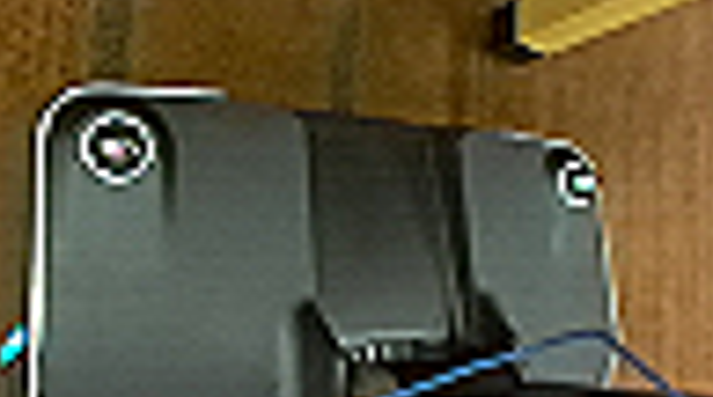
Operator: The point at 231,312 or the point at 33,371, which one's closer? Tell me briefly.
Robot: Should be the point at 33,371.
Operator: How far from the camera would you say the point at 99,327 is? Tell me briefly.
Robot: About 52.3 cm from the camera.
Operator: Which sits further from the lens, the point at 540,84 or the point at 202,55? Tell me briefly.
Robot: The point at 540,84, it's more distant.
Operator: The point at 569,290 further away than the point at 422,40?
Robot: no
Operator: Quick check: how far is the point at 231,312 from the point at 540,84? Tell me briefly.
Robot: 84.1 cm
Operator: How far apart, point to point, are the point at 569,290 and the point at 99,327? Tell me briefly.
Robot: approx 52.1 cm
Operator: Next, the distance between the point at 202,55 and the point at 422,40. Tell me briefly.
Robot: Looks like 37.1 cm.
